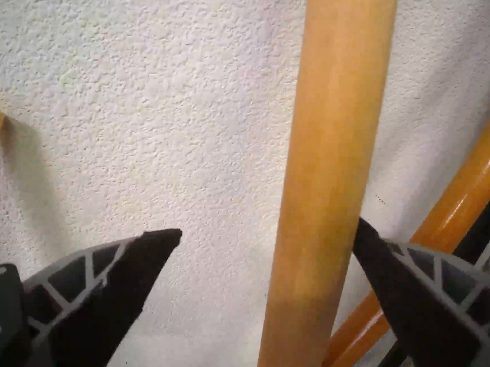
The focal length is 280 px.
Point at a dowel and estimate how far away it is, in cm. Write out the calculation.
Position in the image: (335, 119)
Opposite edges: (287, 160), (368, 171)
Apparent span = √((368 - 287)² + (171 - 160)²) = 82 px
True span ≈ 2.9 cm
Distance = focal length · true span / apparent span = 280 · 2.9 / 82 = 9.9 cm
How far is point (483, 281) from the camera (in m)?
0.064
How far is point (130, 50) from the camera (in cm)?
15.2
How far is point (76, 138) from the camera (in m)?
0.170
